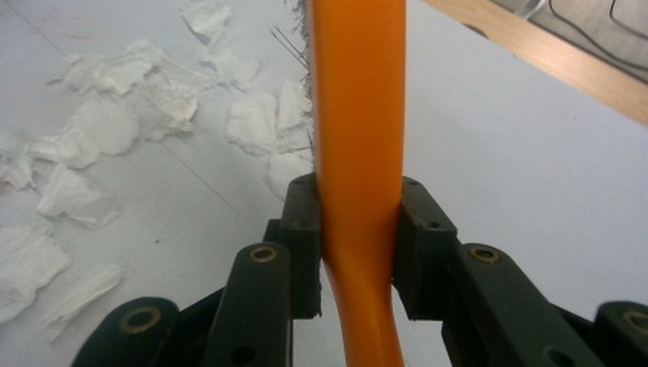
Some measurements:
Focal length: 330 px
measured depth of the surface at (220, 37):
30 centimeters
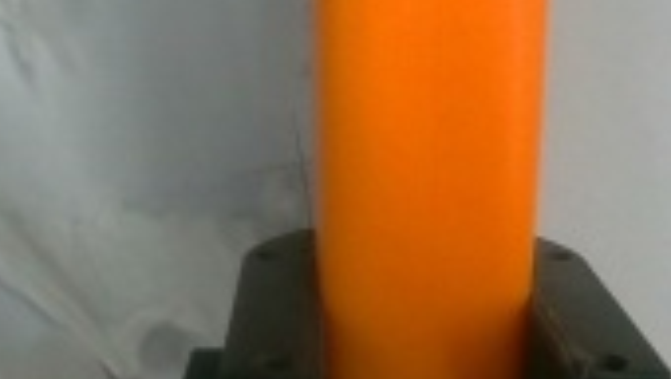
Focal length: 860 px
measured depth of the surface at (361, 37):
8 centimeters
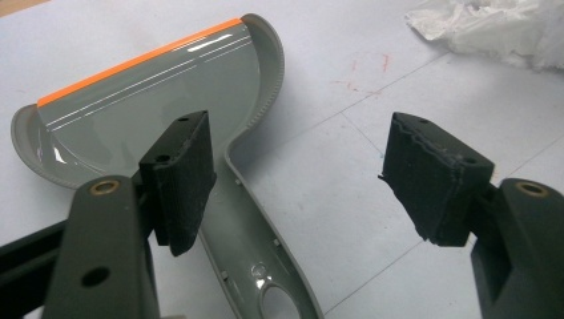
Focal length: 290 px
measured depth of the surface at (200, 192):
9 centimeters
